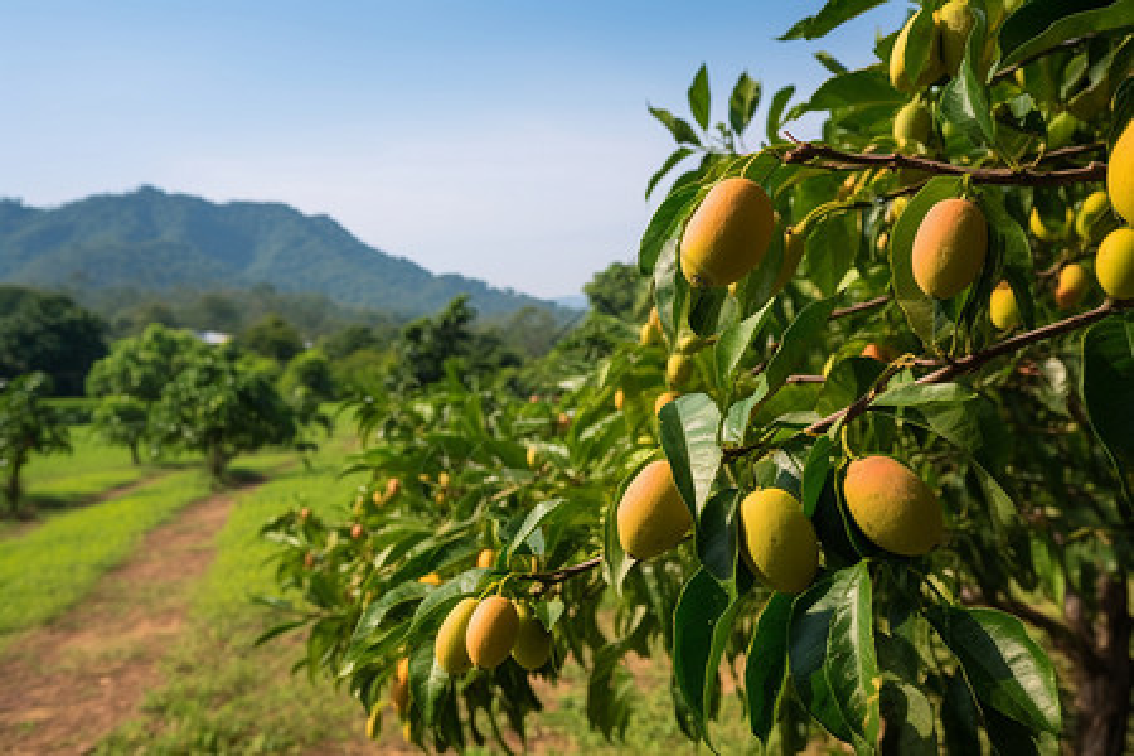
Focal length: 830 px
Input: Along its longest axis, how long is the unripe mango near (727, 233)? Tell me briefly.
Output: Measured along its longest side, the unripe mango near (727, 233) is about 10.5 centimetres.
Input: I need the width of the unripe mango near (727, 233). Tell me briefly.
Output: The width across the unripe mango near (727, 233) works out to 7.1 centimetres.
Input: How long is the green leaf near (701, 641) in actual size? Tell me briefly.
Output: The real-world length of the green leaf near (701, 641) comes to approximately 13.8 centimetres.
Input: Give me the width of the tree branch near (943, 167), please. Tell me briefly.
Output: The tree branch near (943, 167) is roughly 1.1 centimetres across.
